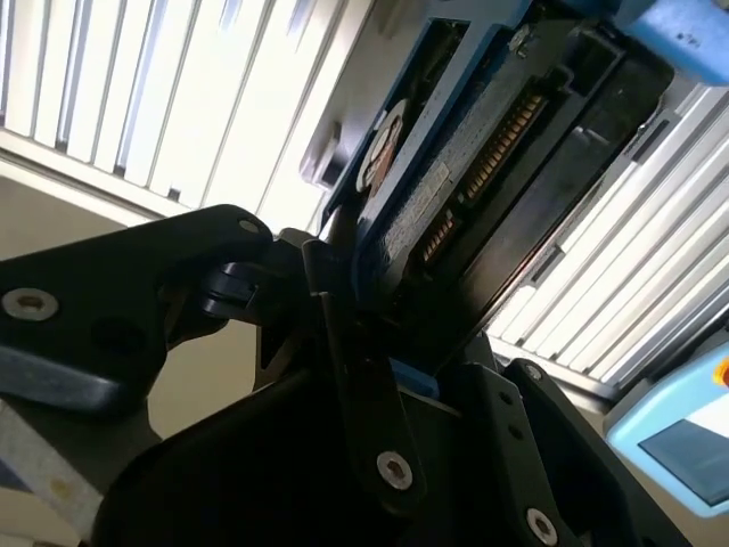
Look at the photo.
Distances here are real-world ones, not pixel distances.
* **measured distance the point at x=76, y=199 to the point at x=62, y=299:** 0.322 m
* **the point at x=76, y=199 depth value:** 0.332 m
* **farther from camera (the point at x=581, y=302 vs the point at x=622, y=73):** The point at x=581, y=302
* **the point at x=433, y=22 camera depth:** 0.154 m
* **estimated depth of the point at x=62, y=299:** 0.066 m
